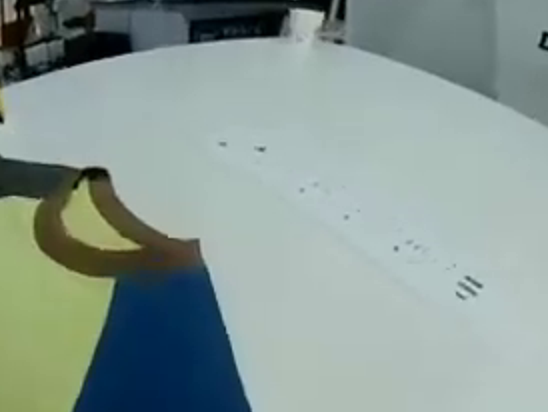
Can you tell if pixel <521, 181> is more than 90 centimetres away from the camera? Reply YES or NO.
NO
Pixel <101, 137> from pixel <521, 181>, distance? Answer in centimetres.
About 41.9 centimetres apart.
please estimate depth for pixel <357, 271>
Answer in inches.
It's 9.2 inches away.
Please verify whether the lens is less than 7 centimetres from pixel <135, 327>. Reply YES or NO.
NO
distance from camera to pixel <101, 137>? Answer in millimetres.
Estimated at 377 millimetres.
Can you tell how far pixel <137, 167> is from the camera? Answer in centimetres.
About 32.4 centimetres from the camera.
